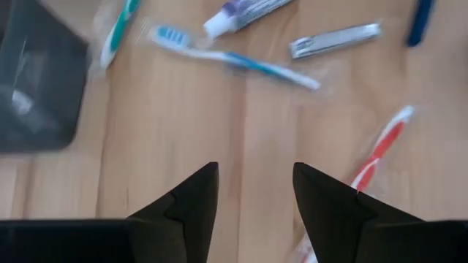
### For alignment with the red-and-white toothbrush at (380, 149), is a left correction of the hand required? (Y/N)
N

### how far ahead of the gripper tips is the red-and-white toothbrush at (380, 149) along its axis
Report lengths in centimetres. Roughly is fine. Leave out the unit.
8

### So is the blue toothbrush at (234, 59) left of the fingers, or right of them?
left

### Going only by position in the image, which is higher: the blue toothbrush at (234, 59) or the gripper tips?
the blue toothbrush at (234, 59)

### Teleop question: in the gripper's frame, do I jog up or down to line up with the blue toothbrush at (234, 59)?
up

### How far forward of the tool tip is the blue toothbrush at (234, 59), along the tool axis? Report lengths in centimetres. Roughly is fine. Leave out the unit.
13

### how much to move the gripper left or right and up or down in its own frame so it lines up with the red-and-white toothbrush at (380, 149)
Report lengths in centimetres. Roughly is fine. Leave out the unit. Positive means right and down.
(11, 2)

